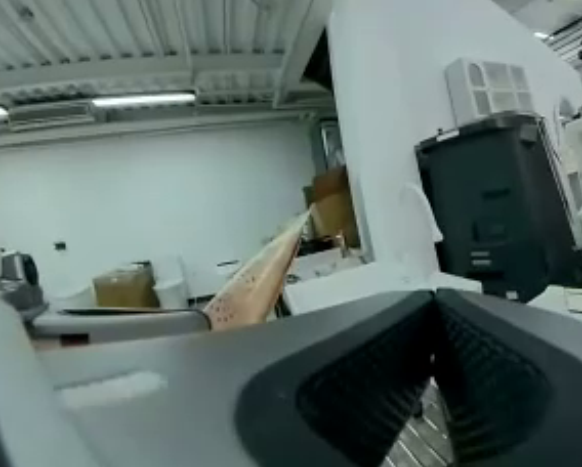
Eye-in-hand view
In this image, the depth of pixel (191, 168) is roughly 4.75 m.
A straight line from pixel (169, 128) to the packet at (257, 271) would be 4.90 m long.
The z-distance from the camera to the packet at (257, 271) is 0.24 m.
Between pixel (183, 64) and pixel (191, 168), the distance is 1.76 m.
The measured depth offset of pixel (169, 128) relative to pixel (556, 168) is 3.56 m.
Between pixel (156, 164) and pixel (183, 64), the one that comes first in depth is pixel (183, 64).
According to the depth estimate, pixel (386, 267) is 1.28 m from the camera.
